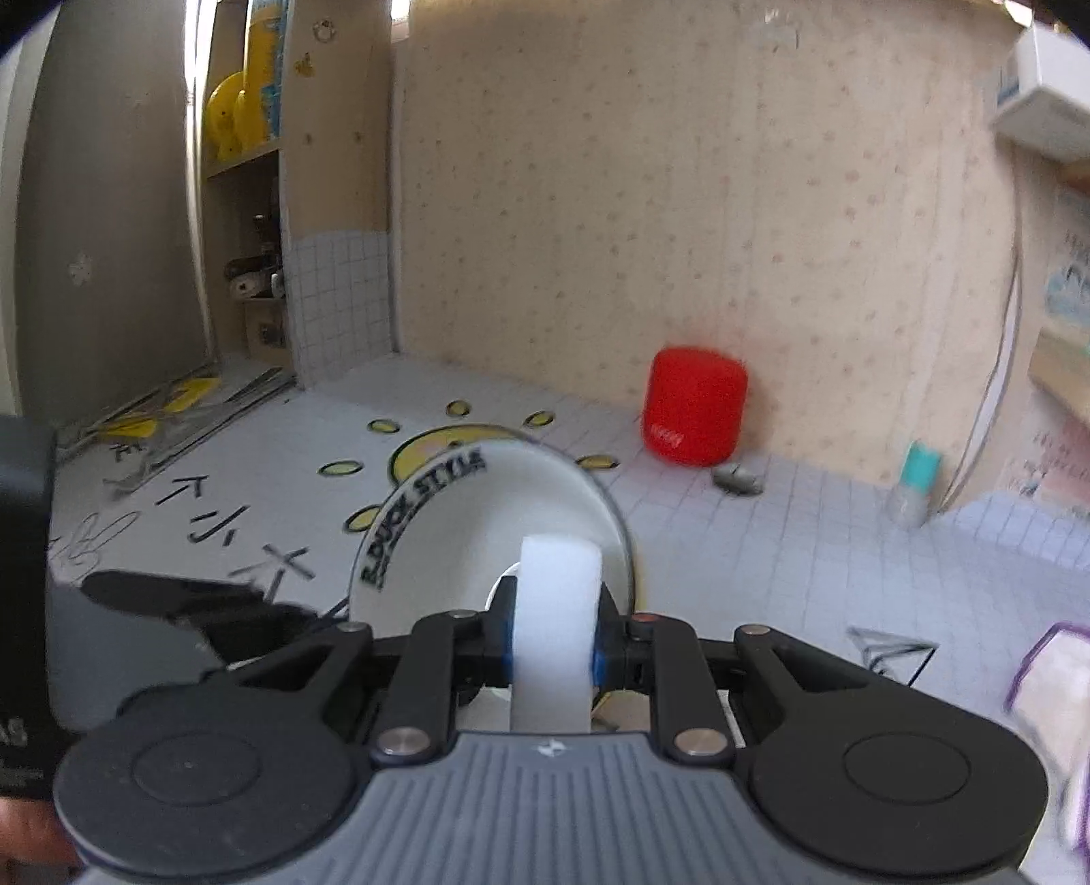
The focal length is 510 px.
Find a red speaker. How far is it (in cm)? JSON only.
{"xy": [694, 404], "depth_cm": 36.1}
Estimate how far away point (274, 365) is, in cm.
54.8
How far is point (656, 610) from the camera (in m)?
0.26
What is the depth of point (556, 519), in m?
0.20
